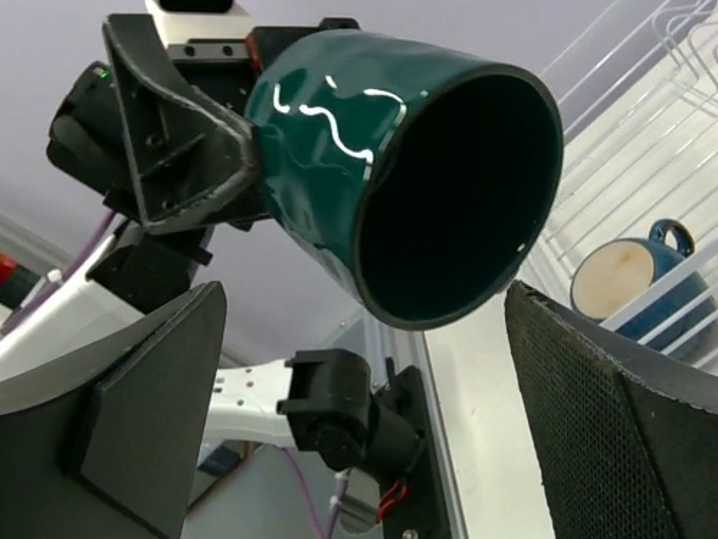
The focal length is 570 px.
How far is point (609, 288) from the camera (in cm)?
38.0
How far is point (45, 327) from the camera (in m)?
0.433
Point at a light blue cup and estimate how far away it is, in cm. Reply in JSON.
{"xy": [622, 268], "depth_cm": 38.2}
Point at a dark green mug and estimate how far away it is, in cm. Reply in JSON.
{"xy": [410, 156], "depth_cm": 21.6}
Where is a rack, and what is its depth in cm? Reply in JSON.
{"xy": [705, 146], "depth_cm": 50.1}
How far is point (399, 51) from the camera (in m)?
0.166
